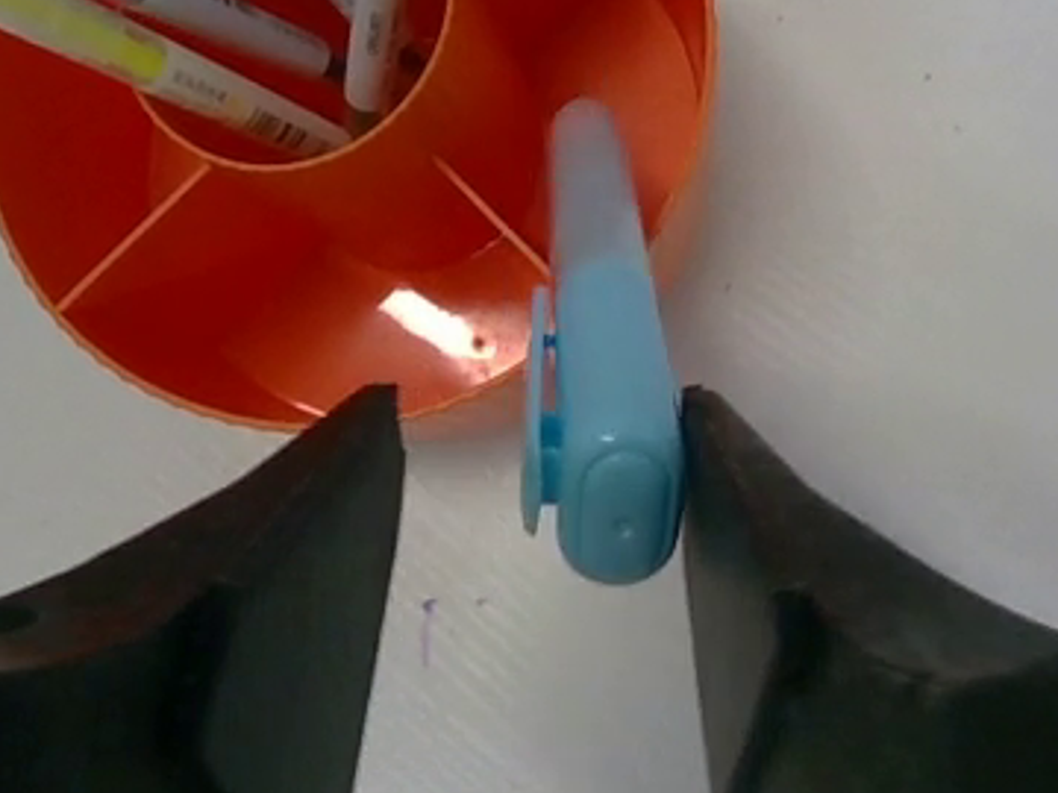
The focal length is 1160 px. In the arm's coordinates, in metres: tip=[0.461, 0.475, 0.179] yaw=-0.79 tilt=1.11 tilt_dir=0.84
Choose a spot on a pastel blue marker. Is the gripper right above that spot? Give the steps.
Pastel blue marker: pixel (603, 350)
Going straight down, the gripper lands at: (535, 415)
Offset right in the picture ≈ 0.008 m
Offset up in the picture ≈ 0.009 m
Picture right, in the arm's axes = (cos(yaw), sin(yaw)) = (cos(-0.79), sin(-0.79)) = (0.704, -0.710)
Picture up, in the arm's axes = (-sin(yaw), cos(yaw)) = (0.710, 0.704)
Move = offset right × picture right + offset up × picture up = 0.008 × (0.704, -0.710) + 0.009 × (0.710, 0.704) = (0.012, 0.001) m
Target = tip + move = (0.461, 0.475) + (0.012, 0.001) = (0.473, 0.476) m
Length of the move = √(0.012² + 0.001²) = 0.012 m
Lined up (within 0.02 m)? 0.012 < 0.02, so yes
